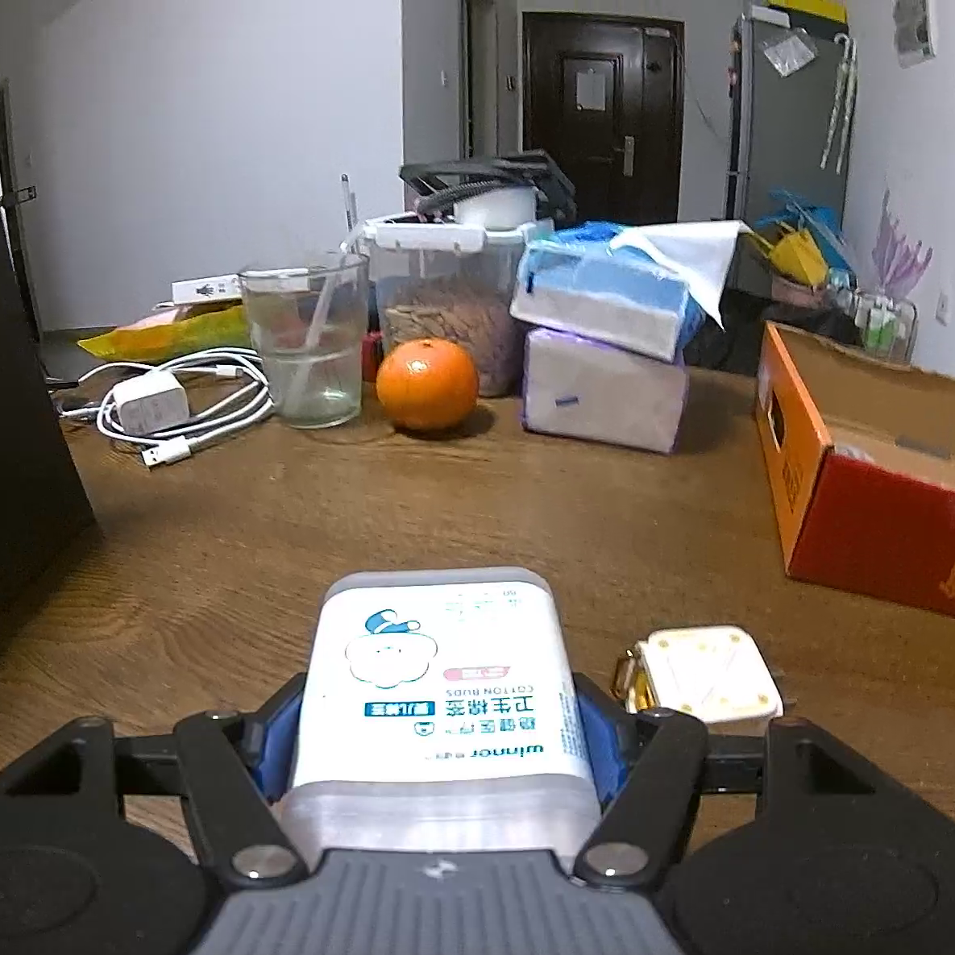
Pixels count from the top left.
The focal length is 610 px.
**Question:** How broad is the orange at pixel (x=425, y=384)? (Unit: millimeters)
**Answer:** Close to 63 mm.

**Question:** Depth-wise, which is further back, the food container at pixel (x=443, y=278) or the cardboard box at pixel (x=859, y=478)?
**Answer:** That's the food container.

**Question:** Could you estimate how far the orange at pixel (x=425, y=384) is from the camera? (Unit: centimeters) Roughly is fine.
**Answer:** Approximately 35 cm.

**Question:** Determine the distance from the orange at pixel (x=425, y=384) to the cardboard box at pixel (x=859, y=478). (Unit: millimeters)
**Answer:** I get 244 mm.

